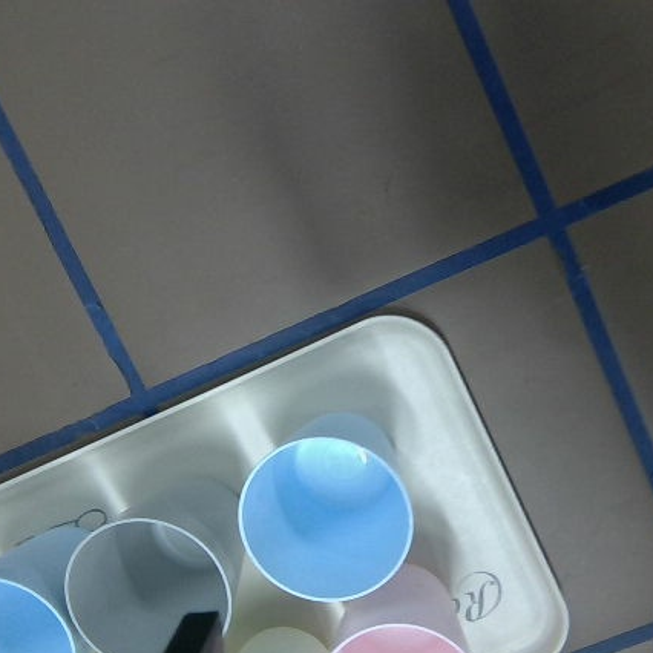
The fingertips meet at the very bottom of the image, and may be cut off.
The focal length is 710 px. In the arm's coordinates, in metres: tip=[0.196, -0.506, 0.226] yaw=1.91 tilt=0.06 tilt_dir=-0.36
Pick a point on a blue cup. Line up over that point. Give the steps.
Blue cup: at (325, 517)
Spot straight below the gripper: (420, 410)
Offset right in the picture ~ -0.052 m
Offset up in the picture ~ -0.055 m
Picture right, in the arm's axes = (cos(yaw), sin(yaw)) = (cos(1.91), sin(1.91)) = (-0.333, 0.943)
Picture up, in the arm's axes = (-sin(yaw), cos(yaw)) = (-0.943, -0.333)
Move = offset right * picture right + offset up * picture up = -0.052 * (-0.333, 0.943) + (-0.055) * (-0.943, -0.333) = (0.069, -0.031) m
Goal = tip + move = (0.196, -0.506) + (0.069, -0.031) = (0.265, -0.537) m
Distance to move = sqrt(0.069**2 + (-0.031)**2) = 0.076 m
Lined up to begin with (within 0.02 m)? 0.076 >= 0.02, so no
